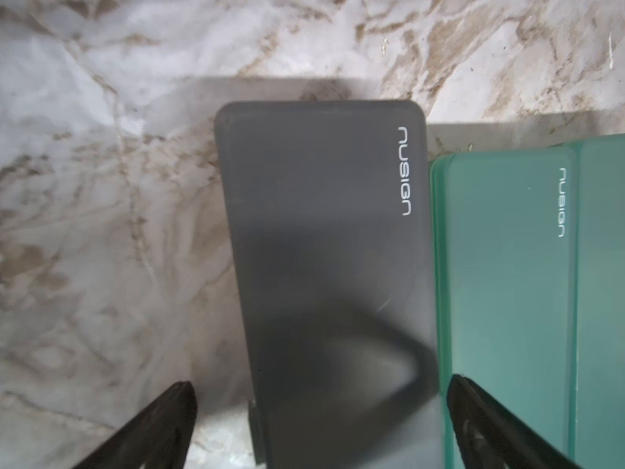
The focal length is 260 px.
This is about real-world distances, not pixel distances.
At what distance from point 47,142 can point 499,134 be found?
7.05 inches

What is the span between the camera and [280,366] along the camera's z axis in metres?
0.079

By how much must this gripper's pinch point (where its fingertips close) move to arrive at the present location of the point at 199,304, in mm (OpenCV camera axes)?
(-45, -30, 4)

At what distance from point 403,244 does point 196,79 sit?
0.288 ft

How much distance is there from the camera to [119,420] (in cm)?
9.3

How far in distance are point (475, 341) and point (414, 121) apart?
0.080 meters

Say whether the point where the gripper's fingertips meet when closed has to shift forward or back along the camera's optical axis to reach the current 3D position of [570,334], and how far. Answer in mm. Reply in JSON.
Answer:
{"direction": "forward", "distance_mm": 20}

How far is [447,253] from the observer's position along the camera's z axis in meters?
0.093

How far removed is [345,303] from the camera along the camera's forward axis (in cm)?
8.3

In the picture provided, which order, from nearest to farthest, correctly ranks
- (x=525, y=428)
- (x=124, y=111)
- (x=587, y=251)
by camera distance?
1. (x=525, y=428)
2. (x=124, y=111)
3. (x=587, y=251)

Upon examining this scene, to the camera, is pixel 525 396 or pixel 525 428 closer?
pixel 525 428

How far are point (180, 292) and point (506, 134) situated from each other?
0.162 meters

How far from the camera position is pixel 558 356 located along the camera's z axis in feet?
0.367

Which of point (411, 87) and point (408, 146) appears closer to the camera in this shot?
point (408, 146)

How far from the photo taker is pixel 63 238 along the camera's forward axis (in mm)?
86

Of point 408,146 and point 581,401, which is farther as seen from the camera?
point 581,401

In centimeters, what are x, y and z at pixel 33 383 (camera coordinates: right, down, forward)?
(-8.9, 4.5, 8.6)

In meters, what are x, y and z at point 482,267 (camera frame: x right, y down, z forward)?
(0.065, 0.012, 0.097)

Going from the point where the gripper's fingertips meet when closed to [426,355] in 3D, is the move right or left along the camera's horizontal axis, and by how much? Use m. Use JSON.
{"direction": "right", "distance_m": 0.038}

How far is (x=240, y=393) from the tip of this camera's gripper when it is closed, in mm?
34

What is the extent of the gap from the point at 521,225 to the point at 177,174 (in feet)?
0.428

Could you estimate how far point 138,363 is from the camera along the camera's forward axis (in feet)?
0.307

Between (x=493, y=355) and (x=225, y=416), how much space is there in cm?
10.9

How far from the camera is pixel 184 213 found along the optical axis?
95 millimetres

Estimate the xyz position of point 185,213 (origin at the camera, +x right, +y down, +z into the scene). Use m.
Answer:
(-0.044, -0.007, 0.095)

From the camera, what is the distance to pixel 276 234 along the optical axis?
0.252ft

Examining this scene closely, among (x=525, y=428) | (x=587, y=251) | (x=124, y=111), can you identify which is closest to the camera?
(x=525, y=428)
